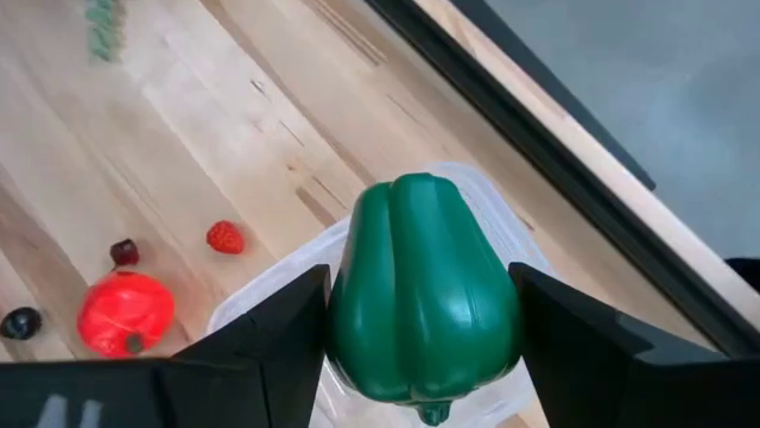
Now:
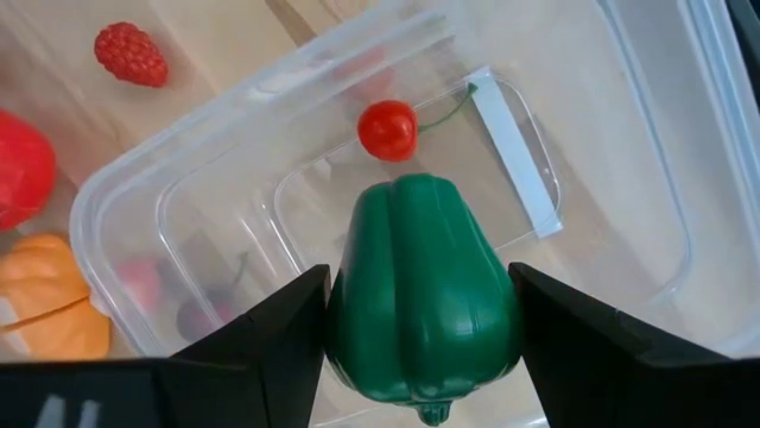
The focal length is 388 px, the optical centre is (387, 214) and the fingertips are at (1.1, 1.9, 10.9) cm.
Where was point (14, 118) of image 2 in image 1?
[152, 279]
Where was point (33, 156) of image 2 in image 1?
[161, 302]
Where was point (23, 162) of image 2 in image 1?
[154, 306]
